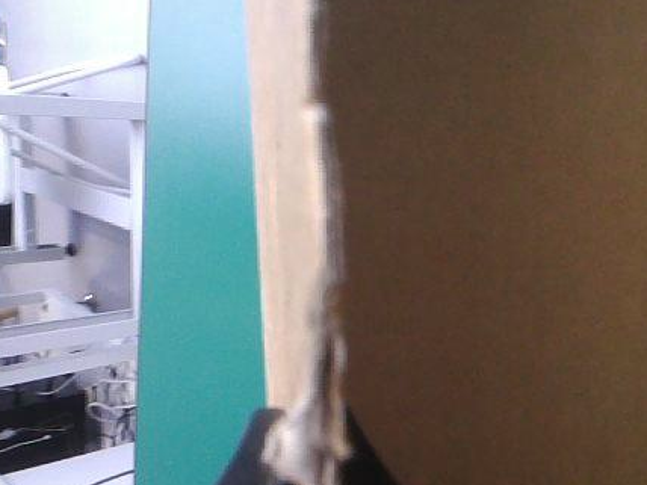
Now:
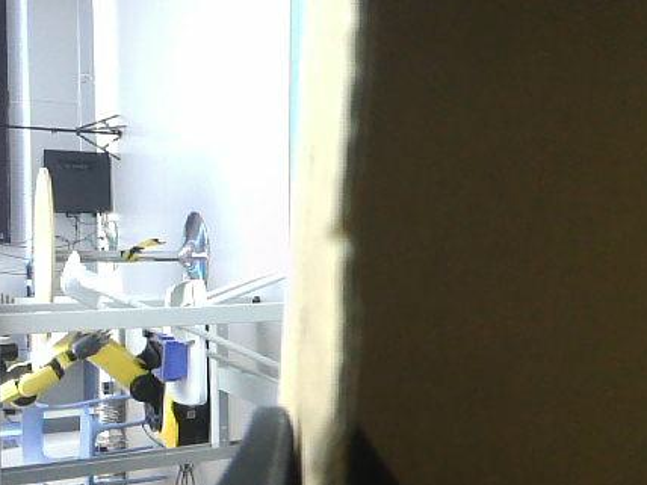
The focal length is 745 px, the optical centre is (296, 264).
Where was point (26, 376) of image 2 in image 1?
out of view
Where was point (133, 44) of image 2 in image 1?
out of view
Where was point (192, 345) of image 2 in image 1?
out of view
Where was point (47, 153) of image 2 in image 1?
out of view
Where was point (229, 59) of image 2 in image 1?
out of view
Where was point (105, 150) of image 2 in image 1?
out of view
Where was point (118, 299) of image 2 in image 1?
out of view
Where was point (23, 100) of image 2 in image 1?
out of view
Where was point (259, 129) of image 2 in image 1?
out of view
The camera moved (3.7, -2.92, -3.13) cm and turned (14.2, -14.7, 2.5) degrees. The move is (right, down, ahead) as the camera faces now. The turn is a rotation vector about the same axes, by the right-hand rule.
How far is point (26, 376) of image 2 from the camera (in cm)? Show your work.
Match in image 1: out of view, so can't triangulate
Depth: about 355.6 cm
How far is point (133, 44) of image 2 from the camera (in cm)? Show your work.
Match in image 1: out of view, so can't triangulate
Depth: about 482.8 cm
